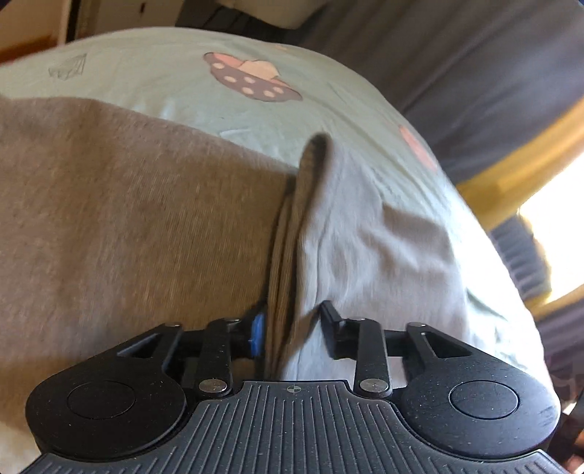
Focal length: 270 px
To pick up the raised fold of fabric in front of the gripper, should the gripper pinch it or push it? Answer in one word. Pinch
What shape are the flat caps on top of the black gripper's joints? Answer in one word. Round
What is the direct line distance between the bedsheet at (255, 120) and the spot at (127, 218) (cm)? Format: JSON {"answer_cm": 18.9}
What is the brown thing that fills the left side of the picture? It is a piece of brown cloth.
